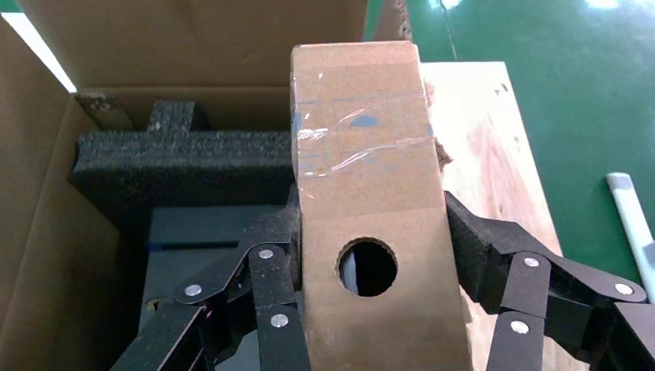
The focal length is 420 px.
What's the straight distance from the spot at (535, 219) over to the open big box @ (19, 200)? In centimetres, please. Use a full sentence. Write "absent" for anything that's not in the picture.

The distance of the spot at (535, 219) from the open big box @ (19, 200) is about 108.8 cm.

